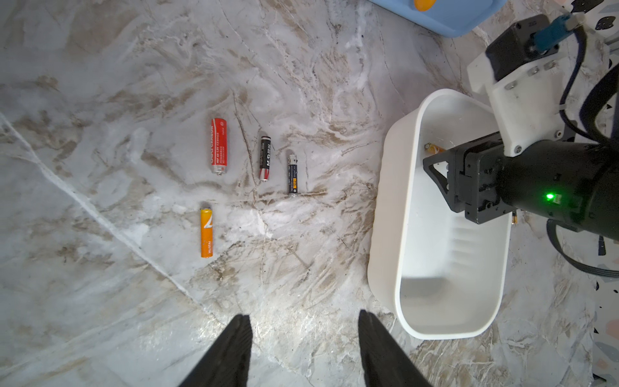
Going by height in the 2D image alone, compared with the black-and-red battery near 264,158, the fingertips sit lower.
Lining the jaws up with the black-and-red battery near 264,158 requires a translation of 4.2 centimetres to the left and 2.5 centimetres up.
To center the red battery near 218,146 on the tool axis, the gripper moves 8.1 centimetres to the left and 4.0 centimetres up.
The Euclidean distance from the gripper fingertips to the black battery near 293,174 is 15.8 centimetres.
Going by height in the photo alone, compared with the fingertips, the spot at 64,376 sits lower.
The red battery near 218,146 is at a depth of 20.3 centimetres.
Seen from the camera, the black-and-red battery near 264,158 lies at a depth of 22.1 centimetres.
